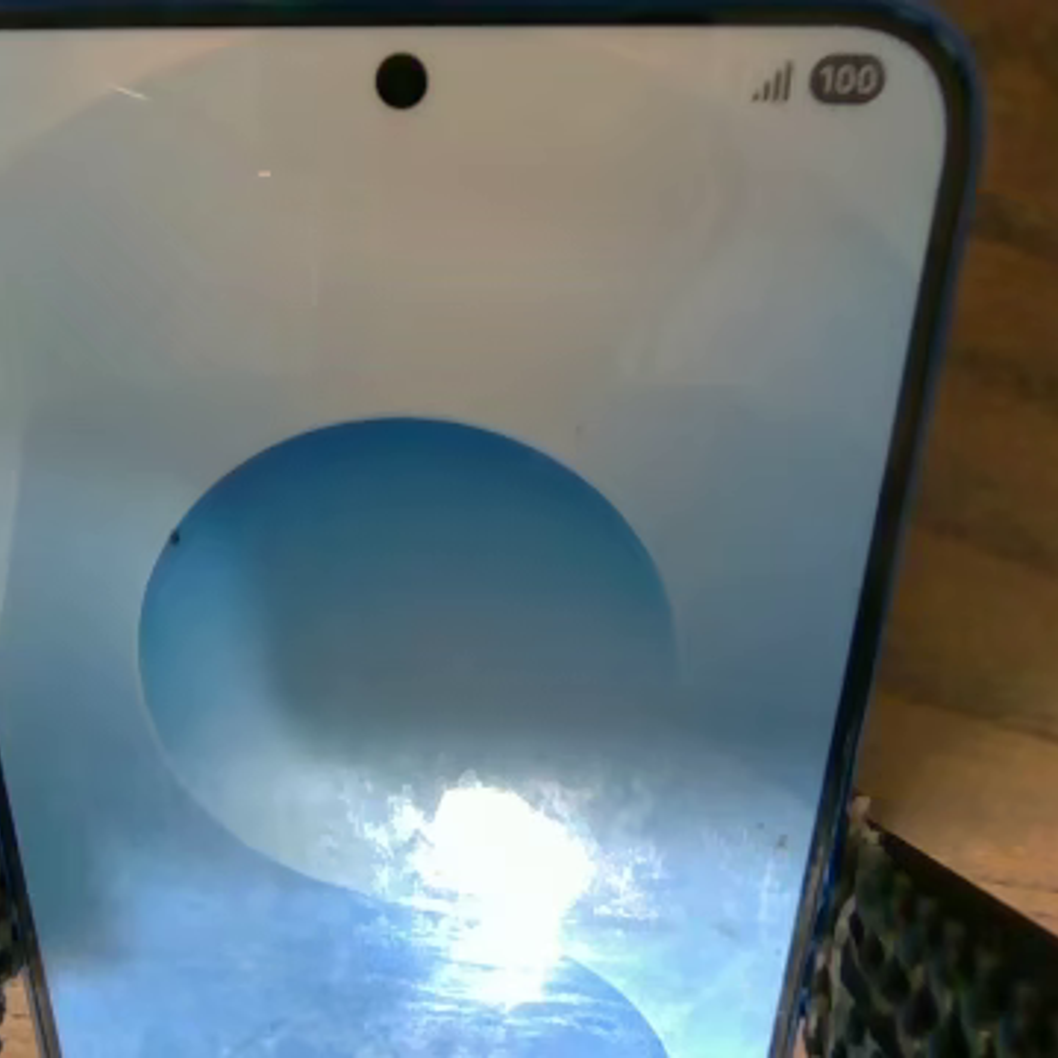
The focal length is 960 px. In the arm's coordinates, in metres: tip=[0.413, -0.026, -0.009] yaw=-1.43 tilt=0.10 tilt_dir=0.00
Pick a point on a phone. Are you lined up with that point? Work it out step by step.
Phone: at (415, 307)
Going straight down, the gripper lands at: (409, 867)
Gap right in the image ~ 0.001 m
Gap up in the image ~ 0.055 m
Image right, in the arm's axes = (cos(yaw), sin(yaw)) = (cos(-1.43), sin(-1.43)) = (0.140, -0.990)
Image up, in the arm's axes = (-sin(yaw), cos(yaw)) = (0.990, 0.140)
Move = gap right * image right + gap up * image up = 0.001 * (0.140, -0.990) + 0.055 * (0.990, 0.140) = (0.055, 0.007) m
New position = tip + move = (0.413, -0.026) + (0.055, 0.007) = (0.468, -0.019) m
Distance to move = sqrt(0.055**2 + 0.007**2) = 0.055 m
Lined up (within 0.02 m)? 0.055 >= 0.02, so no
